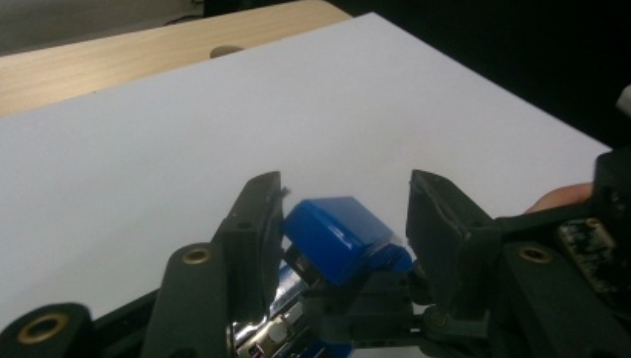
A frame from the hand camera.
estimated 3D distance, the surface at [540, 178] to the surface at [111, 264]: 362mm.
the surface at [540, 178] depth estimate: 325mm.
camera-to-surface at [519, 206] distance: 289mm.
